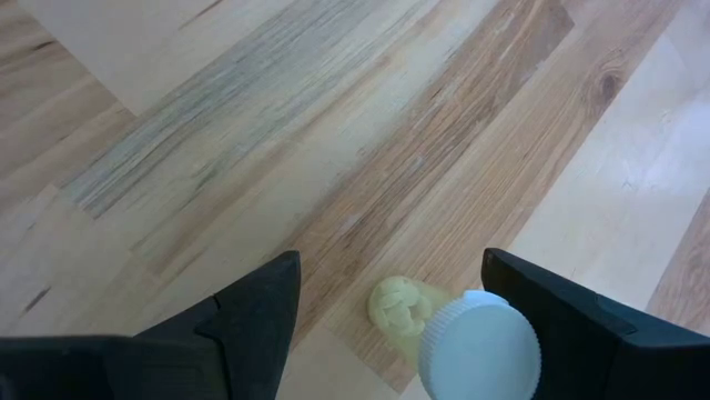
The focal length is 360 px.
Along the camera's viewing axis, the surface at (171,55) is 11.4 cm out.
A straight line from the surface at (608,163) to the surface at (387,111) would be 12.5 cm long.
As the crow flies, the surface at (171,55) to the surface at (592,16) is 20.2 cm.
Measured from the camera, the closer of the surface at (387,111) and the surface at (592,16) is the surface at (387,111).
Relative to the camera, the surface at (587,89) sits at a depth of 18.0 cm.
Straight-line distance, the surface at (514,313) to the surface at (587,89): 15.9 cm.
